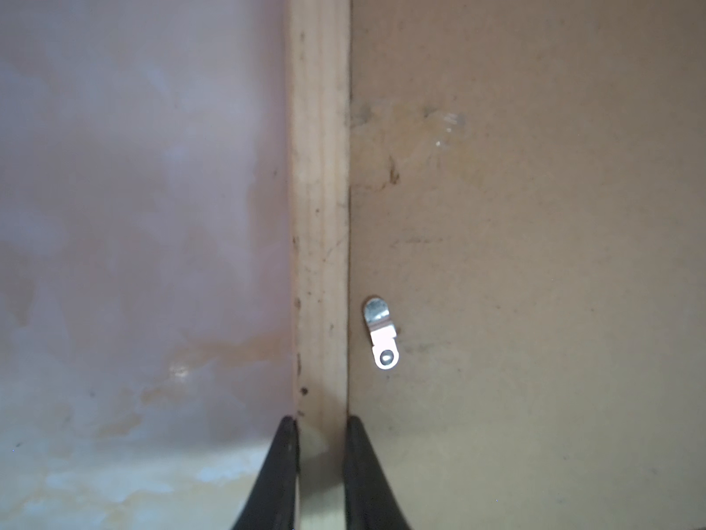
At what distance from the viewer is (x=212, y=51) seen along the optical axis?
0.078m

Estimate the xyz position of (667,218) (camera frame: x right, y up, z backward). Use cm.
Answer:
(11.3, 1.6, -12.1)

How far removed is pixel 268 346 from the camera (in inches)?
3.85

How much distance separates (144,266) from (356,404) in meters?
0.083

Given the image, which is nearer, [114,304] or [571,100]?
[114,304]

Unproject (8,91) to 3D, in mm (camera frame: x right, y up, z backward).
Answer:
(-90, 43, -67)

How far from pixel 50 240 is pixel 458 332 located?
0.132m

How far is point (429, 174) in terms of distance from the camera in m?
0.097

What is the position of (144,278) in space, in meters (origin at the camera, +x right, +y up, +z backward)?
(-0.064, -0.004, -0.084)

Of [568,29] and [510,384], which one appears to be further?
[510,384]

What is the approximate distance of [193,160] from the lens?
8.2 cm

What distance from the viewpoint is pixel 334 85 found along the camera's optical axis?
0.252ft

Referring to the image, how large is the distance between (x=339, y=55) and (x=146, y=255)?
0.076 metres

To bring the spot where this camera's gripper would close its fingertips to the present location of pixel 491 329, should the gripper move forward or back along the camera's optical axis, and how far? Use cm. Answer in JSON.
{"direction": "forward", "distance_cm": 2.0}

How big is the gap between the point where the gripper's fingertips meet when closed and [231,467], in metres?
0.038

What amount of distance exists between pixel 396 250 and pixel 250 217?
48mm

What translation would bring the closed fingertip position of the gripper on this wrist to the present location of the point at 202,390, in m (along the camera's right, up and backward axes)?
(-0.039, 0.011, -0.001)

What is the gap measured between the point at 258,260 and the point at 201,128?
39mm

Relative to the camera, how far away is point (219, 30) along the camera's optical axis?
0.254 feet

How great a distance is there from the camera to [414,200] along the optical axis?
3.85 inches

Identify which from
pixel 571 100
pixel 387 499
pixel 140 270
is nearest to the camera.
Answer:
pixel 387 499

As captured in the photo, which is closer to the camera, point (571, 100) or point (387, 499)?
point (387, 499)

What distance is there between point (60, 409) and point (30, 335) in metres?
0.024

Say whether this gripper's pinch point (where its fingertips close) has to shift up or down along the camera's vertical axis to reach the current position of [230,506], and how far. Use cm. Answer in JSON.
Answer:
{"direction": "down", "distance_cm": 3.3}

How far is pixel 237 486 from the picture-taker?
0.342ft

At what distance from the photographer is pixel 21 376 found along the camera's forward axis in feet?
0.261

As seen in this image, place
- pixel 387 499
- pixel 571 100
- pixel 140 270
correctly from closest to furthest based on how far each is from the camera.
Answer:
pixel 387 499
pixel 140 270
pixel 571 100
